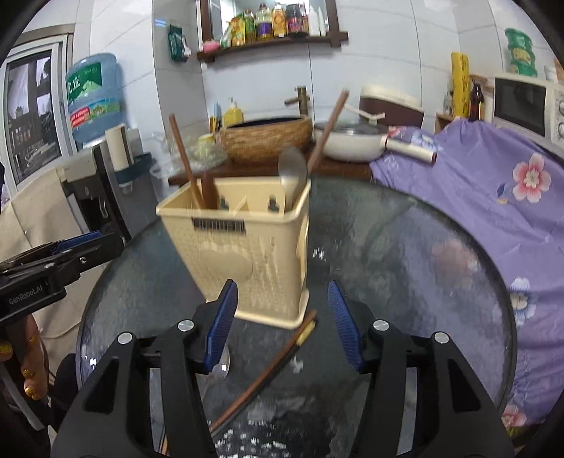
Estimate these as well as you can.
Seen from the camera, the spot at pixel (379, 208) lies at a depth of 18.0 in.
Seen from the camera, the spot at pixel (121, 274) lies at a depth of 13.4 in.
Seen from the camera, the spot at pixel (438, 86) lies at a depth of 29.5 in.
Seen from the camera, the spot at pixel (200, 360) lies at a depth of 2.4 in.
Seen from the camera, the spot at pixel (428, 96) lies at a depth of 31.5 in.
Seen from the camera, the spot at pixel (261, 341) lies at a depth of 9.0 in.
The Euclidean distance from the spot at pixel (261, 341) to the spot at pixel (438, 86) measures 53.2 in.
